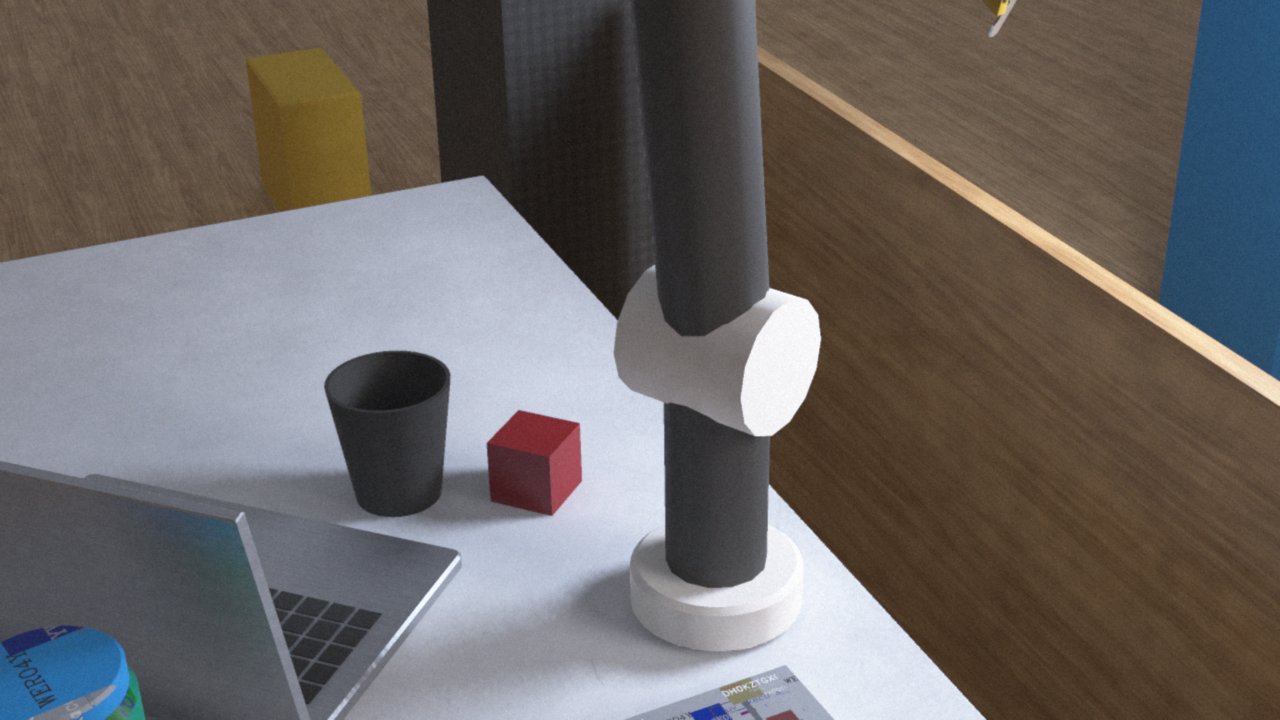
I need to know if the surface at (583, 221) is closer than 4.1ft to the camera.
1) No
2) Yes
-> 1
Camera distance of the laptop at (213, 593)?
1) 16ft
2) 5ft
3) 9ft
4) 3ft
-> 4
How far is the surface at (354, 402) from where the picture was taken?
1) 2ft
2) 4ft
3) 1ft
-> 2
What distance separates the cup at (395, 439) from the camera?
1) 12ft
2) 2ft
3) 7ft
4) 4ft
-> 4
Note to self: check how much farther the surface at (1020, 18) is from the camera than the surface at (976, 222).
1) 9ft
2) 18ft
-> 1
